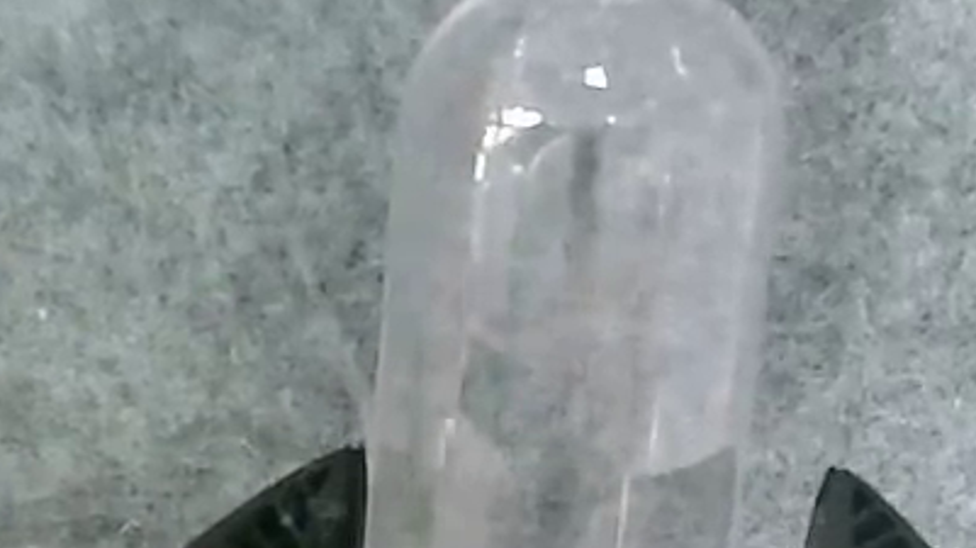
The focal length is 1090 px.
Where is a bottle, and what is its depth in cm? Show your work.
Position in the image: (587, 164)
Opposite edges: (382, 334), (752, 372)
Size in the image = sqrt((752 - 382)^2 + (372 - 334)^2) = 372 px
True size ≈ 4.6 cm
Depth = focal length * true size / size in the image = 1090 * 4.6 / 372 = 13.5 cm
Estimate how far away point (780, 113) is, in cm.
14.4
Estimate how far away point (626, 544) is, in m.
0.131
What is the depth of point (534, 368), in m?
0.127
